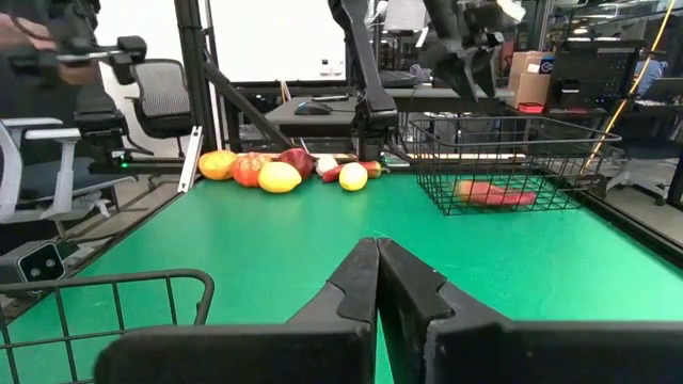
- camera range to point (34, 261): 0.36 m
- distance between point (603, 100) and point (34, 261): 2.71 m
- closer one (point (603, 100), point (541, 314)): Point (541, 314)
